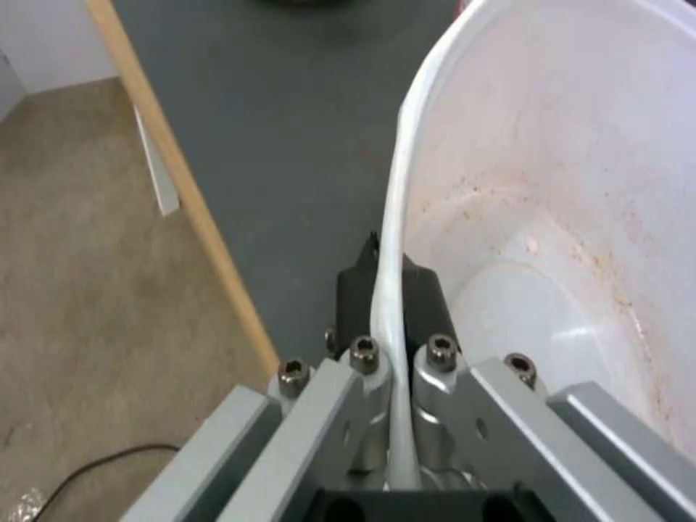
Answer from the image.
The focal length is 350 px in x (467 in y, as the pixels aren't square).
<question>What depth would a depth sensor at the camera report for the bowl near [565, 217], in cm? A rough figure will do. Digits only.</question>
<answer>21</answer>
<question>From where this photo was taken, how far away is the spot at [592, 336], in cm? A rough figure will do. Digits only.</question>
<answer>19</answer>
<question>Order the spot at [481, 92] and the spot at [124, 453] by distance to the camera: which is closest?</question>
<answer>spot at [481, 92]</answer>
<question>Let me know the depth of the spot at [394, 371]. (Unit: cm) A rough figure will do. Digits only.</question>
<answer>10</answer>
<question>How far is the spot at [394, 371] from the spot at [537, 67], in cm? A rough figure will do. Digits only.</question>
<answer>15</answer>
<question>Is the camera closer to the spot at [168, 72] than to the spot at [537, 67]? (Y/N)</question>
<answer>N</answer>
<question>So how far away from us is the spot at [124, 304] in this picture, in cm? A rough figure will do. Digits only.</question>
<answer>87</answer>
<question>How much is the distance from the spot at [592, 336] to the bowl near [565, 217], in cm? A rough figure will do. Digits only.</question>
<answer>5</answer>
